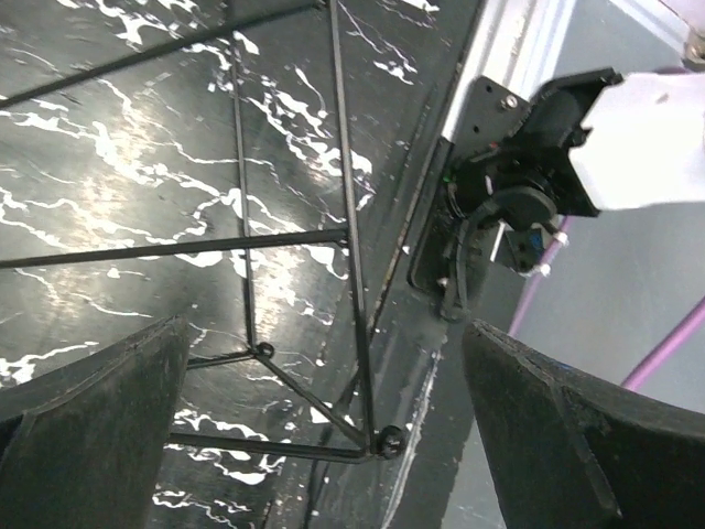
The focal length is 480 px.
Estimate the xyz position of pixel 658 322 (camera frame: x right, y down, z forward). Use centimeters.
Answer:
(32.6, 6.2, 51.9)

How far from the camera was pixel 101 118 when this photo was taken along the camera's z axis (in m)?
0.32

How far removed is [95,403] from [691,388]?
62.9 cm

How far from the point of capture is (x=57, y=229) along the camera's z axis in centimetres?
30.7

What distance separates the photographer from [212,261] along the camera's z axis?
13.60 inches

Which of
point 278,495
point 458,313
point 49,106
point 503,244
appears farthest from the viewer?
point 503,244

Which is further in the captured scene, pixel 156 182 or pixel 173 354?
pixel 156 182

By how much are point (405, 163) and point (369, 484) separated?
0.884 ft

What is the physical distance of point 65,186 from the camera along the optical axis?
0.31 metres

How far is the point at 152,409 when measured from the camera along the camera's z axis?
11.7cm

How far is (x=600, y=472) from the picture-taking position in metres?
0.07

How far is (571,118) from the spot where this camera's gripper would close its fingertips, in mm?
219

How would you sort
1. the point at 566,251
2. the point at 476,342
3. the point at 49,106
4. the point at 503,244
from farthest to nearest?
the point at 566,251, the point at 503,244, the point at 49,106, the point at 476,342

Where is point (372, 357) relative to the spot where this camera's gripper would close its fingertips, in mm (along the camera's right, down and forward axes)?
(26, 58, 246)

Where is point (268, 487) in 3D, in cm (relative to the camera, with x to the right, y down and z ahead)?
(-6.5, 17.1, 36.0)

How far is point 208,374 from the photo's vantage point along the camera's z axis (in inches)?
13.53

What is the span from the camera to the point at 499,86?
43.8 cm

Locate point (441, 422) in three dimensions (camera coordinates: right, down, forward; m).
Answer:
(0.077, 0.137, 0.415)

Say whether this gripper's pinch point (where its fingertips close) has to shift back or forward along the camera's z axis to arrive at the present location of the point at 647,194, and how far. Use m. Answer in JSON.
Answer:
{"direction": "forward", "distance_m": 0.117}

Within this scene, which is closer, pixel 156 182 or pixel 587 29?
pixel 156 182

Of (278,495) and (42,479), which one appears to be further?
(278,495)

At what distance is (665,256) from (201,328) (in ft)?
1.60

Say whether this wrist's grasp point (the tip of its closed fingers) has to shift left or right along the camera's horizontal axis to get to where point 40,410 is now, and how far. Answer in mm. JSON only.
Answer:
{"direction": "left", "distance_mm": 40}

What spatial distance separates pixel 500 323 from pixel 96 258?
1.110 feet

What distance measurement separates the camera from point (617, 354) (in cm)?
49.6

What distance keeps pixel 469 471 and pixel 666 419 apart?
1.292ft

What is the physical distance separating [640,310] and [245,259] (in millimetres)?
416
